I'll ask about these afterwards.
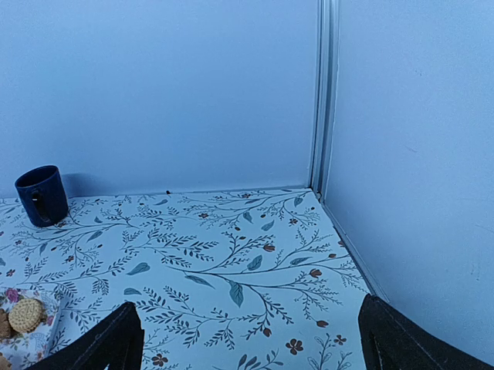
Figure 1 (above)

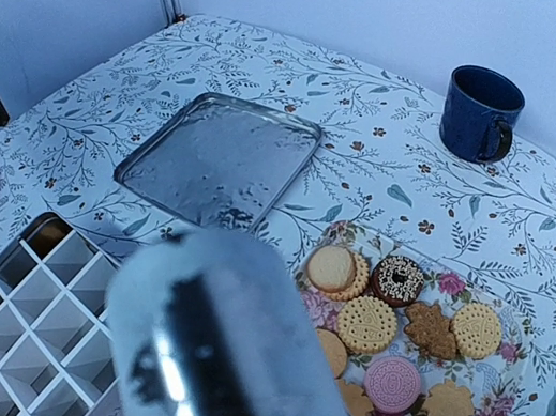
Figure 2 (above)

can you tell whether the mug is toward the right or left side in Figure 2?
right
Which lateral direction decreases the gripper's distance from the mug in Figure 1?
left
